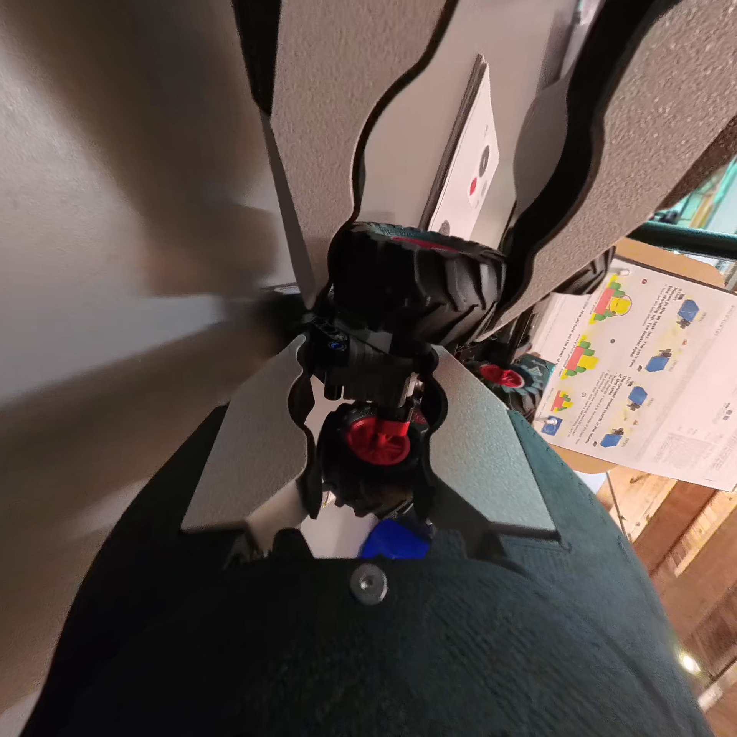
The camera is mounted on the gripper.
In the actual world, the booklet at column 470, row 159 is how far from the dark axle block at column 370, row 370? Use inches. Roughly is fine.
=> 10
From where this photo was taken, how far away is the dark axle block at column 370, row 370? Use inches. Roughly is fine.
=> 5
Tell me how far into the scene the booklet at column 470, row 159 sits, measured from the camera. Use inches. Roughly is fine.
=> 11
